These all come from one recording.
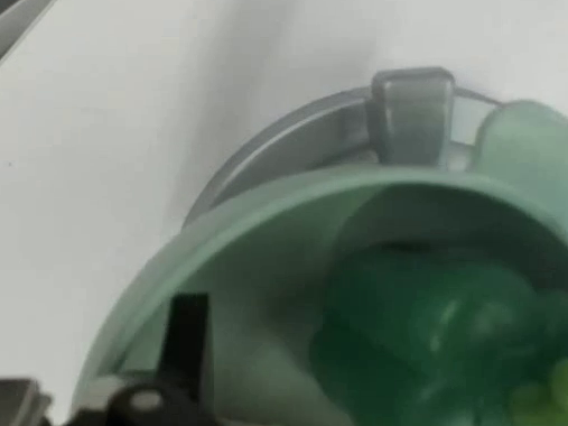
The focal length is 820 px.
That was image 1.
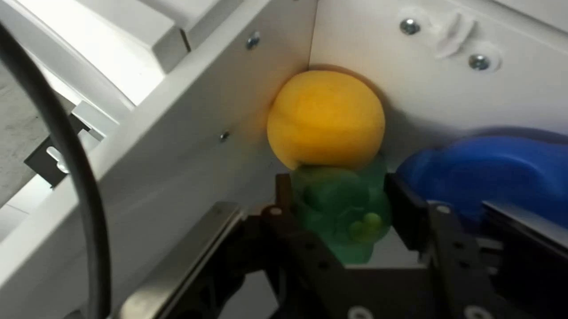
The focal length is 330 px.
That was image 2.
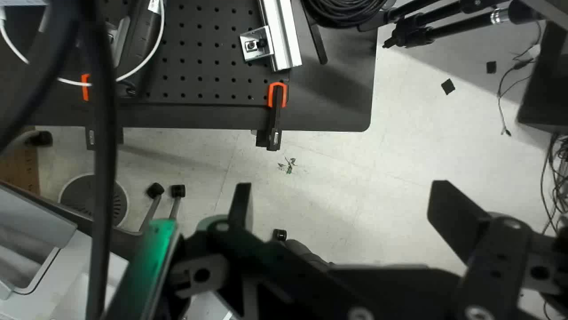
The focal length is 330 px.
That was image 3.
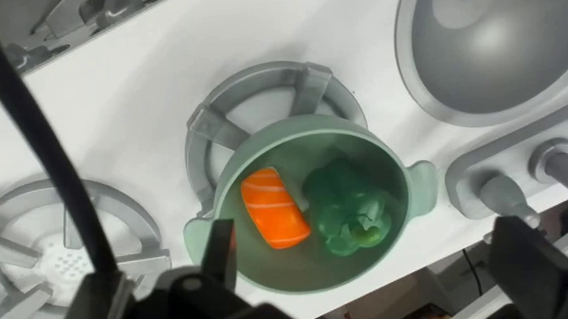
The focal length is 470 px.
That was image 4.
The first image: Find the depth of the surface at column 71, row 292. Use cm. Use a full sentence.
In camera coordinates, the surface at column 71, row 292 has a depth of 21.7 cm.
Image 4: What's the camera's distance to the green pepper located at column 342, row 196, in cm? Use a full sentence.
The green pepper located at column 342, row 196 appears at a camera distance of 28.0 cm.
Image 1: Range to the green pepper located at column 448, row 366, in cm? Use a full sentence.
The green pepper located at column 448, row 366 has a depth from the camera of 16.0 cm.
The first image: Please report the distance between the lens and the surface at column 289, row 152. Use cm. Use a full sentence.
The surface at column 289, row 152 is at a depth of 20.3 cm.
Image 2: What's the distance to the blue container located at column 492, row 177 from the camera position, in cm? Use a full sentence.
The depth of the blue container located at column 492, row 177 is 13.6 cm.
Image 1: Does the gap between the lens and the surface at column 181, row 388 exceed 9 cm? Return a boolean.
true
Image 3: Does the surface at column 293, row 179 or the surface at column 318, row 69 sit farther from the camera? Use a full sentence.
Of the surface at column 293, row 179 and the surface at column 318, row 69, the more distant from the viewpoint is the surface at column 293, row 179.
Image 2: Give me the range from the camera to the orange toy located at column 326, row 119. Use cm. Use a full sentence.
The camera sees the orange toy located at column 326, row 119 at a depth of 15.7 cm.
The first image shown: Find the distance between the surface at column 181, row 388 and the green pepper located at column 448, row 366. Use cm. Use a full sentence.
Measured point to point, the surface at column 181, row 388 and the green pepper located at column 448, row 366 are 6.2 cm apart.
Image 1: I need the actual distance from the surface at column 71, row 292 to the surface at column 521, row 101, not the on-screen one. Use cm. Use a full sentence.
Going straight from the surface at column 71, row 292 to the surface at column 521, row 101 covers 12.7 cm.
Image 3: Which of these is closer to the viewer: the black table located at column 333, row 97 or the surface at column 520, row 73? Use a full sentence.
Looking at the black table located at column 333, row 97 and the surface at column 520, row 73, the camera sits closer to the black table located at column 333, row 97.
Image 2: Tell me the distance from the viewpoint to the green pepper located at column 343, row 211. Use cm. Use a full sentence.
The depth of the green pepper located at column 343, row 211 is 14.5 cm.
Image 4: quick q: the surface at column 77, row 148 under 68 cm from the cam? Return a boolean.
true
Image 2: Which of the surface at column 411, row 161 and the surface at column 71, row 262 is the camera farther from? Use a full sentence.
Comparing the surface at column 71, row 262 and the surface at column 411, row 161, the more distant object is the surface at column 411, row 161.
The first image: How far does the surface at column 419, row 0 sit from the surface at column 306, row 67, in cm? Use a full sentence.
The vector from the surface at column 306, row 67 to the surface at column 419, row 0 has a length of 3.2 cm.
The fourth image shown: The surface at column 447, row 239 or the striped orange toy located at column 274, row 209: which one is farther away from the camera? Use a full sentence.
Given the surface at column 447, row 239 and the striped orange toy located at column 274, row 209, the farther one from the lens is the surface at column 447, row 239.
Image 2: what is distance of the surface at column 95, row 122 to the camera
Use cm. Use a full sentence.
The surface at column 95, row 122 has a depth from the camera of 29.8 cm.
